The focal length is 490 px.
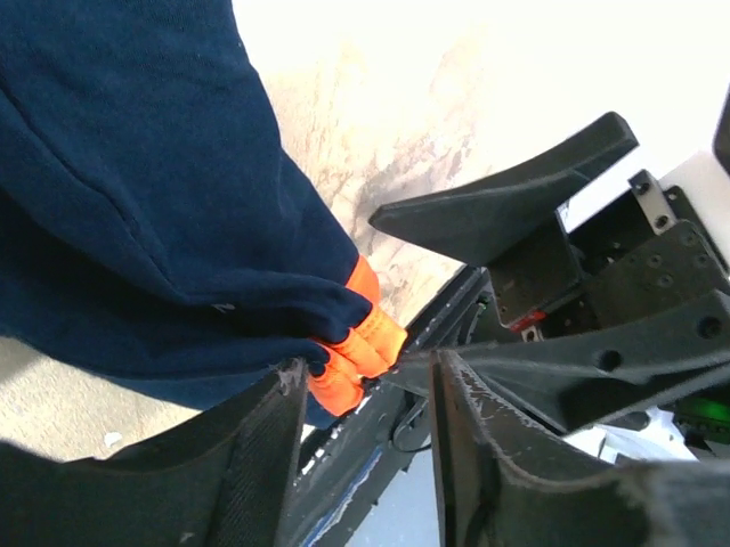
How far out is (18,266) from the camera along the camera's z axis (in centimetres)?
11.7

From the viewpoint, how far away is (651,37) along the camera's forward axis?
1.536 feet

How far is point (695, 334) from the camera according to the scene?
0.151 m

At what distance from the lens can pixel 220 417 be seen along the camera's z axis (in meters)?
0.094

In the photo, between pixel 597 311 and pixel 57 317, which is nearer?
pixel 57 317

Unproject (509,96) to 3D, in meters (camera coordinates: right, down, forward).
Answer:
(0.110, -0.135, 0.366)

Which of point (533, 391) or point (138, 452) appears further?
point (533, 391)

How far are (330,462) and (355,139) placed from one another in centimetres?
19.5

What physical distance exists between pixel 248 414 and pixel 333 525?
27.1 cm

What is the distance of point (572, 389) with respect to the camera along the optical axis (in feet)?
0.615

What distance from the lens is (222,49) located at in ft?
0.436

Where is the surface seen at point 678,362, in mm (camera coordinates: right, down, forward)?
(102, 29, 151)

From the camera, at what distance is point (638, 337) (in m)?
0.161

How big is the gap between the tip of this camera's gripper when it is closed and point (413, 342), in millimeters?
214

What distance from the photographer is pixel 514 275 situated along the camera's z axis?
24.7 centimetres

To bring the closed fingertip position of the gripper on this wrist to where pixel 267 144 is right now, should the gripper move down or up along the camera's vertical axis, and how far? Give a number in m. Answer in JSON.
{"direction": "up", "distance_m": 0.066}

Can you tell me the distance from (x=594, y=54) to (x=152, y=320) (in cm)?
53.4

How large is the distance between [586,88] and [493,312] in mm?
308

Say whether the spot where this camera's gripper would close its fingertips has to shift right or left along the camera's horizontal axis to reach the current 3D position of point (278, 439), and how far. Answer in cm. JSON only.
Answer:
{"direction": "left", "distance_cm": 2.3}

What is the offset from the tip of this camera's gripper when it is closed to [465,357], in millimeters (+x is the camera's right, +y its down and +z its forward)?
(33, 4, 28)

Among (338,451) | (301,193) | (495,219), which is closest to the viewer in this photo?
(301,193)

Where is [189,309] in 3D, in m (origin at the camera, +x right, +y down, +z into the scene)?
(-0.051, 0.011, 0.149)

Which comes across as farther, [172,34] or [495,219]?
[495,219]

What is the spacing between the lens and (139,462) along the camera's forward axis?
0.070 meters

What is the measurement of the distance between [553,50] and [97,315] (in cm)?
42.6

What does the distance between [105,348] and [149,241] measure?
0.033 meters

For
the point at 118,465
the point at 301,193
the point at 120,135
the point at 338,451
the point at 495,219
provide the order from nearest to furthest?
the point at 118,465
the point at 120,135
the point at 301,193
the point at 495,219
the point at 338,451
